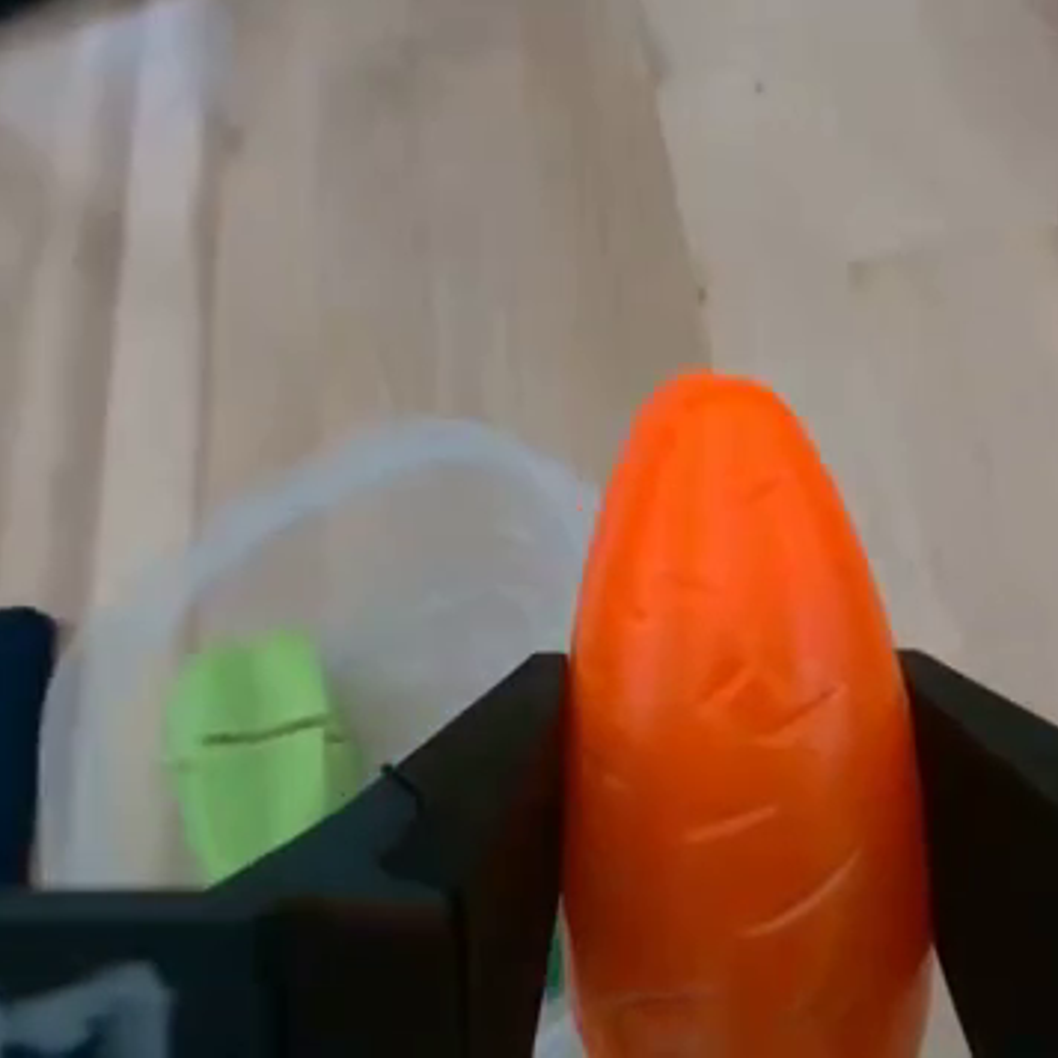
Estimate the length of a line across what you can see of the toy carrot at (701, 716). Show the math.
Real size ≈ 3.1 cm
Endpoints: (572, 716), (904, 716)
Apparent size = 904 - 572 = 332 px
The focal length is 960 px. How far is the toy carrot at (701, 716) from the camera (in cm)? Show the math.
Distance from the camera = focal length · real size / apparent size = 960 · 3.1 / 332 = 9.0 cm
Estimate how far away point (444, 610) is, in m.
0.30
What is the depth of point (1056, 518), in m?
0.25
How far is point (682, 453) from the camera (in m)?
0.10
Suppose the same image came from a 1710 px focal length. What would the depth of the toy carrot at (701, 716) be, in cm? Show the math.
Distance from the camera = focal length · real size / apparent size = 1710 · 3.1 / 332 = 16.0 cm
